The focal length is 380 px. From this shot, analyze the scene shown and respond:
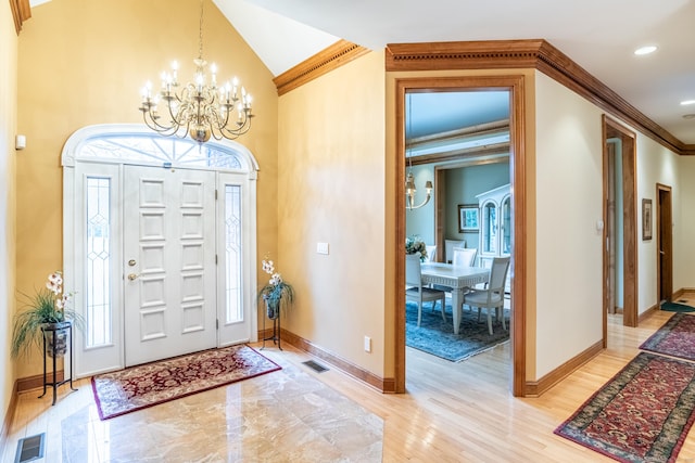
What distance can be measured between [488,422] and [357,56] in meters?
3.19

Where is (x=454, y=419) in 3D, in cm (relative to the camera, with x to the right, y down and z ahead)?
(78, 138, 277)

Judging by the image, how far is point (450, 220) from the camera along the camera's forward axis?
8.64m

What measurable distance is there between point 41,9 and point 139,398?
135 inches

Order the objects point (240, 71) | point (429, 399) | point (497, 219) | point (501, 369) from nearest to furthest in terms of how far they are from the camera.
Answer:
point (429, 399) < point (501, 369) < point (240, 71) < point (497, 219)

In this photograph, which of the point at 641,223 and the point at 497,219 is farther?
the point at 497,219

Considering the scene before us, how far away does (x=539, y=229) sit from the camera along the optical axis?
10.4ft

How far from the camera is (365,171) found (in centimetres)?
340

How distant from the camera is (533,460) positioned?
2285 mm

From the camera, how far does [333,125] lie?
12.4 ft

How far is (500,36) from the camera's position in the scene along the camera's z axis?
9.60 ft

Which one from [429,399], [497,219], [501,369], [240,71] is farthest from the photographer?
[497,219]

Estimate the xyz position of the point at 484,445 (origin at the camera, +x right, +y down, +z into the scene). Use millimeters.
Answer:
(890, 1386, 2443)

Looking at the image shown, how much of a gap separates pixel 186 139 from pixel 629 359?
5264 millimetres

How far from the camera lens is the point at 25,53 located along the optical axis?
320cm

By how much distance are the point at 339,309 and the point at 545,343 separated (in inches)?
73.2

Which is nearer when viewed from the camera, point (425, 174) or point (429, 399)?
point (429, 399)

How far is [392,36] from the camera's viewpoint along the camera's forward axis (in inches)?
115

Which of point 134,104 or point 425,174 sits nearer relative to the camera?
point 134,104

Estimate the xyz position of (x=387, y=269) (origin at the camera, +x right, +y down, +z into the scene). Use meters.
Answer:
(0.34, 0.32, 3.21)

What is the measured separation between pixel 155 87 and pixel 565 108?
3981 mm

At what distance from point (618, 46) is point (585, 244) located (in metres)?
1.82

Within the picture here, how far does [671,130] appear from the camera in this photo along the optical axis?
616 centimetres
